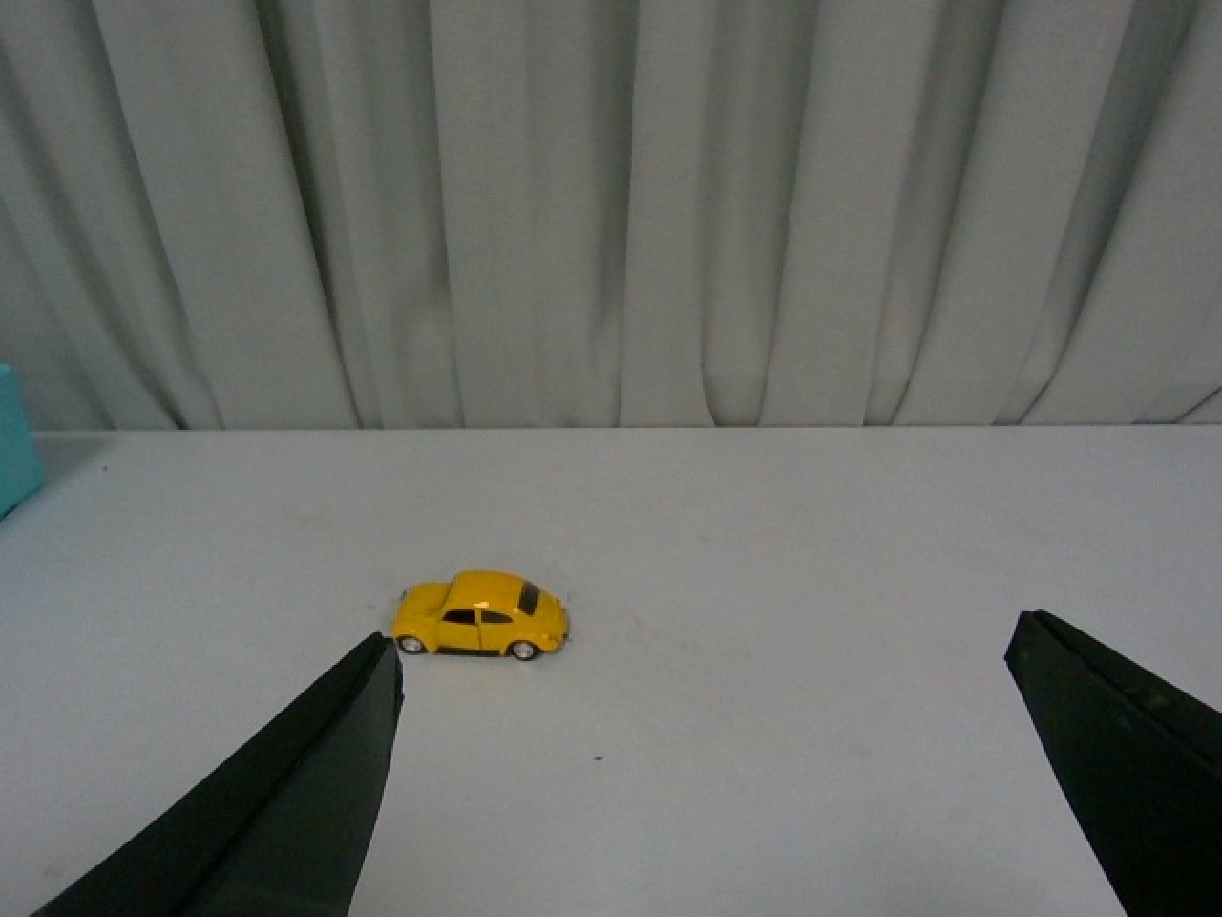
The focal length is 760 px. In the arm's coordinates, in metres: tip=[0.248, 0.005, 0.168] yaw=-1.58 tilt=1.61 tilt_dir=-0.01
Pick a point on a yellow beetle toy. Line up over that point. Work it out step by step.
Yellow beetle toy: pixel (480, 616)
Where the gripper would land: below the picture
Gap right in the picture ≈ -0.082 m
Gap up in the picture ≈ 0.250 m
Picture right, in the arm's axes = (cos(yaw), sin(yaw)) = (cos(-1.58), sin(-1.58)) = (-0.009, -1.000)
Picture up, in the arm's axes = (-sin(yaw), cos(yaw)) = (1.000, -0.009)
Move = gap right × picture right + gap up × picture up = -0.082 × (-0.009, -1.000) + 0.250 × (1.000, -0.009) = (0.251, 0.080) m
Goal = tip + move = (0.248, 0.005) + (0.251, 0.080) = (0.499, 0.085) m
Distance to move = √(0.251² + 0.080²) = 0.263 m
Lined up to begin with (within 0.02 m)? 0.263 ≥ 0.02, so no
